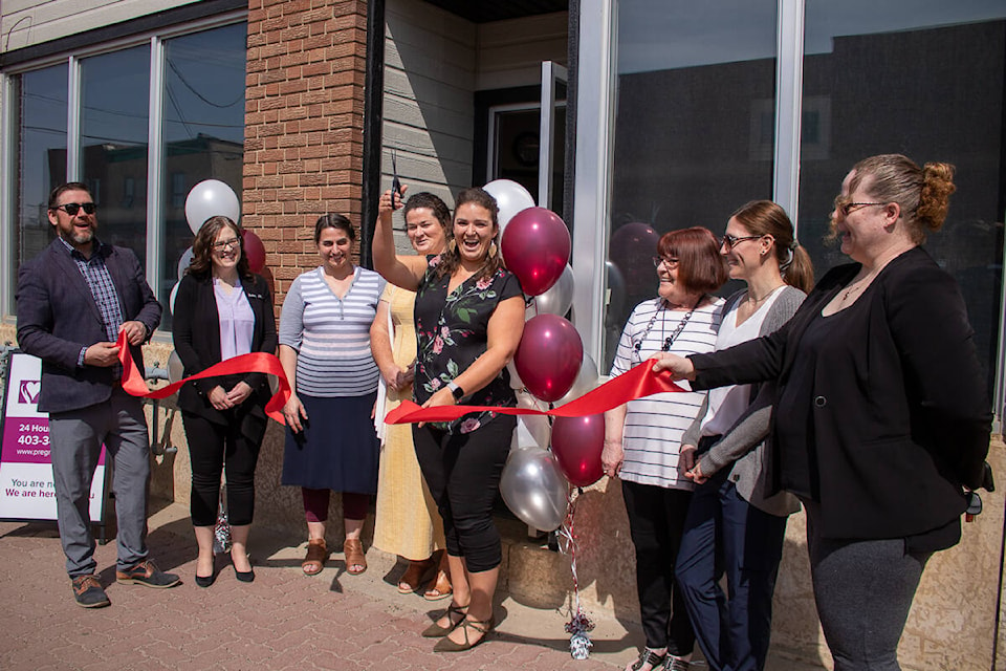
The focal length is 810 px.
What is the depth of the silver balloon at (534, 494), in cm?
353.7
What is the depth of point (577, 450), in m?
3.426
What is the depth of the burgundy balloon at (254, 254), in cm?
528.5
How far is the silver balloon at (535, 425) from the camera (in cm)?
382.8
